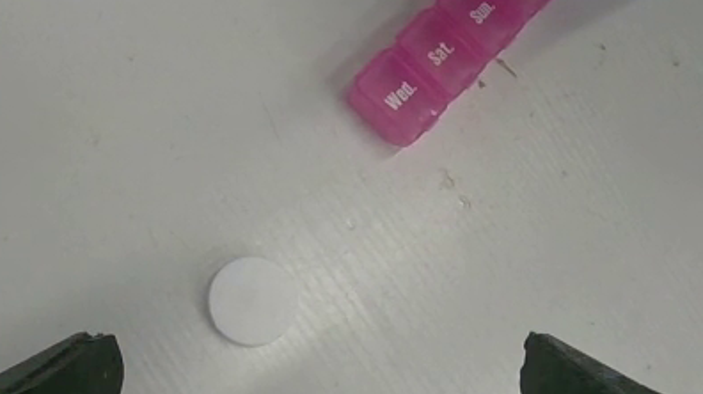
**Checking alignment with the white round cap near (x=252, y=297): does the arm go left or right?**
left

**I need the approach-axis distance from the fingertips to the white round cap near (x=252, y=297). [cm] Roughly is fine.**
around 10 cm

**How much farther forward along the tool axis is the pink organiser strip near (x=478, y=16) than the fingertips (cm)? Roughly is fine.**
around 21 cm

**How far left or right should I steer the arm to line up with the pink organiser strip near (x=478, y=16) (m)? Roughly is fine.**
0.07 m to the right

